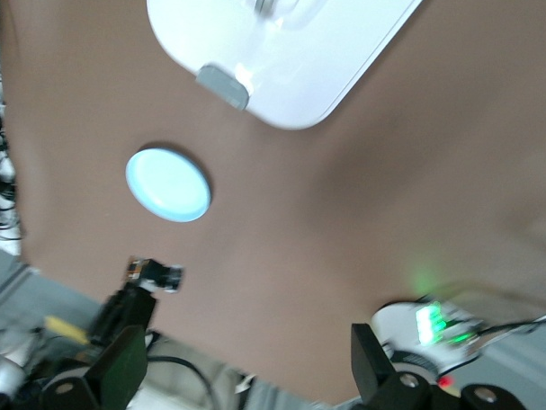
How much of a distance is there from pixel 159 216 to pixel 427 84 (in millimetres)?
622

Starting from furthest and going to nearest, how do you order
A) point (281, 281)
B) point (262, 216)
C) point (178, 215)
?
point (281, 281) → point (178, 215) → point (262, 216)

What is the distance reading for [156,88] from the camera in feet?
1.994

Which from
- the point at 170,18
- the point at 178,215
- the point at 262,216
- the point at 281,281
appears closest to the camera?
the point at 170,18

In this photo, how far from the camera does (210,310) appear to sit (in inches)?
40.76

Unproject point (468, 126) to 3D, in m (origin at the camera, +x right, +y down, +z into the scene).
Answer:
(0.291, -0.117, 0.516)

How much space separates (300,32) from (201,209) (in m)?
0.475

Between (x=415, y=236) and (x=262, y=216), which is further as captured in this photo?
(x=262, y=216)

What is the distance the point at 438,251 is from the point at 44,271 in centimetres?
119.9

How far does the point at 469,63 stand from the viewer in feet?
1.523

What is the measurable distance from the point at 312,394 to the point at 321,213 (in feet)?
2.756

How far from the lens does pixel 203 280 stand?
3.106 feet

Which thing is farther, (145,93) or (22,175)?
(22,175)

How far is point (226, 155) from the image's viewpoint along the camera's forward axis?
2.166ft

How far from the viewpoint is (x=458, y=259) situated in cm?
68.0

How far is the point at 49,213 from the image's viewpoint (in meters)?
0.932

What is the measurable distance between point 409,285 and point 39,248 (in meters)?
1.068

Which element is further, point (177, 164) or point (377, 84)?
point (177, 164)

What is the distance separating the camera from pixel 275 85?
39.2 centimetres

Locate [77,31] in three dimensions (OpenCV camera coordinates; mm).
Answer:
(-328, -292, 577)

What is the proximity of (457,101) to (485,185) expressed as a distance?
16.1 centimetres

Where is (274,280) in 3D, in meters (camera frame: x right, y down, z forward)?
(0.004, 0.186, 0.865)

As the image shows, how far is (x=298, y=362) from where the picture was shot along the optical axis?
1104mm
